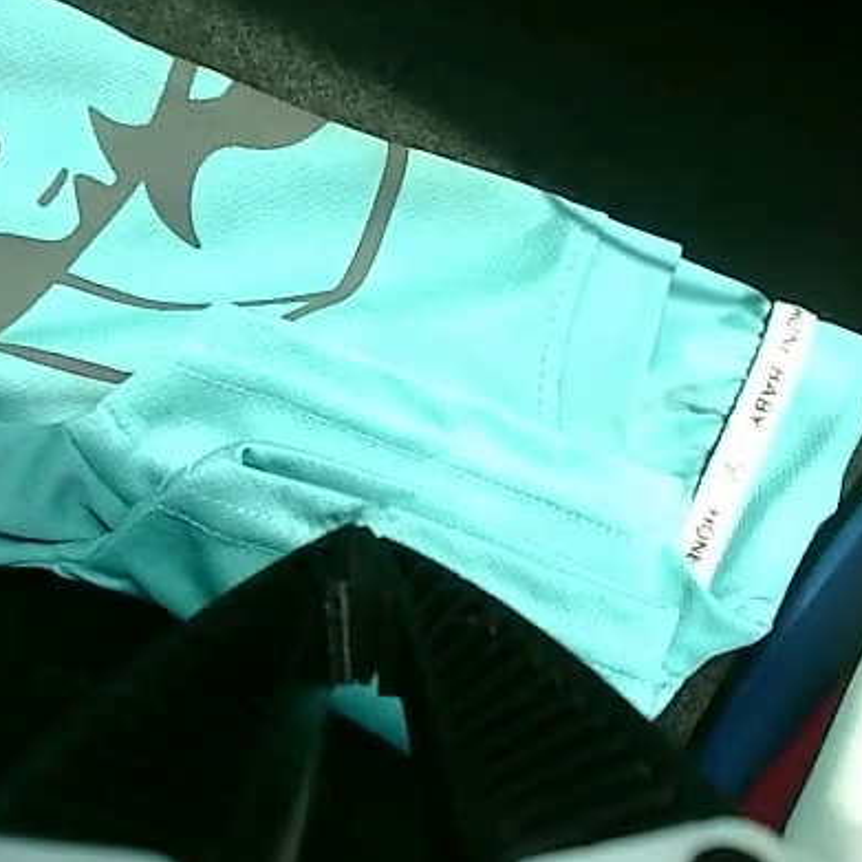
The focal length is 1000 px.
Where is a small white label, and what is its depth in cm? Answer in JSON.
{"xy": [746, 437], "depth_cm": 23.6}
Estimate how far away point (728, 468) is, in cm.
23.5
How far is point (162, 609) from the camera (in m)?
0.226
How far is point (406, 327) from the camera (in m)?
0.227
